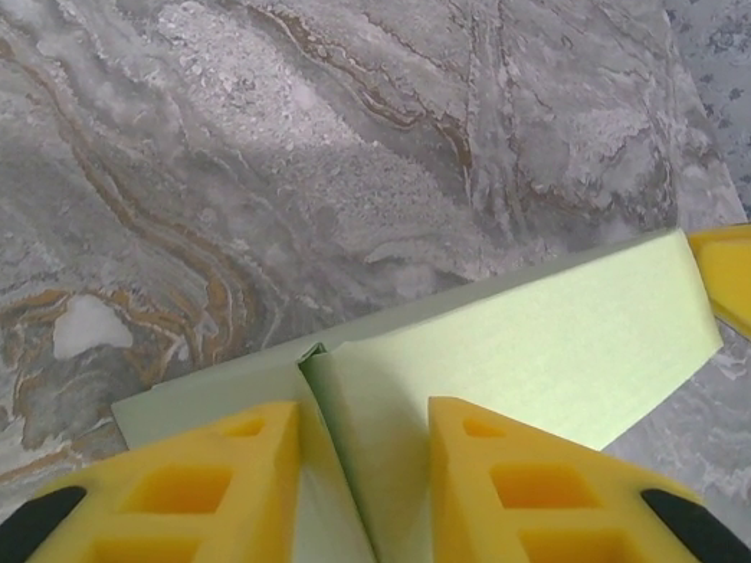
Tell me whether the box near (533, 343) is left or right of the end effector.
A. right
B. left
A.
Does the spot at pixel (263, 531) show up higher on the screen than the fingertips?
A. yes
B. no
B.
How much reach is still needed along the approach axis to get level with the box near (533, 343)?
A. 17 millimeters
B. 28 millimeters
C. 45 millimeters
B.
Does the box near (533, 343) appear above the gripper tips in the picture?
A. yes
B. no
A.
